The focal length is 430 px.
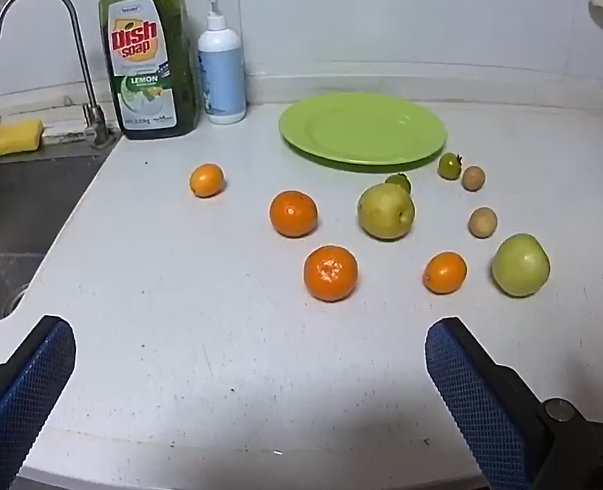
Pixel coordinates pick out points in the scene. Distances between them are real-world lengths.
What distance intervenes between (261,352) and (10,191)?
569 mm

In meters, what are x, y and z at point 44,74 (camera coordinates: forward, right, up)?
(0.589, -0.438, 0.287)

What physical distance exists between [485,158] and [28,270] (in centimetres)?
76.3

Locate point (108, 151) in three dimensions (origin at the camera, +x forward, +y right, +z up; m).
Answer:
(0.562, -0.280, 0.133)

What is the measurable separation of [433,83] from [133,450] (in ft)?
2.14

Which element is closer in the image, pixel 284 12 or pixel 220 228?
pixel 220 228

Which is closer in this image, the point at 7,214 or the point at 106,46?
the point at 106,46

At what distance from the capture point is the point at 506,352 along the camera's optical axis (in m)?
0.28

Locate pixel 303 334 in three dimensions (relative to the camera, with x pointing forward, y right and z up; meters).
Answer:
(0.305, 0.002, -0.065)

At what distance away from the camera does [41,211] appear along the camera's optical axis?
61.4cm

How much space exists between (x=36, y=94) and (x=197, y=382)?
0.63 meters

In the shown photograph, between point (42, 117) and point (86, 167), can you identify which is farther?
point (42, 117)

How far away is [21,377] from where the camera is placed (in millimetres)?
74

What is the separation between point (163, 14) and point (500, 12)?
53.1 cm

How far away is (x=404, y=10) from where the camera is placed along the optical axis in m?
0.57

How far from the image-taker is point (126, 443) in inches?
9.01

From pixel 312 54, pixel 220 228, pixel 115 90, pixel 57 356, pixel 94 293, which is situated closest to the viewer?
pixel 57 356

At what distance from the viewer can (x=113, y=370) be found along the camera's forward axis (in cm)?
27.2

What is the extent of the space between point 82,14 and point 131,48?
18.2cm

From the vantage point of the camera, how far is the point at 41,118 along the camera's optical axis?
61.7cm

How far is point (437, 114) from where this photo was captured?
0.62m

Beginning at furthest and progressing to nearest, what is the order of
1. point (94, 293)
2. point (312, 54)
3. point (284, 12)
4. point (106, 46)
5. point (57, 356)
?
point (312, 54) > point (284, 12) > point (106, 46) > point (94, 293) > point (57, 356)

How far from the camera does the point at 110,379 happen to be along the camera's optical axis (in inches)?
10.44
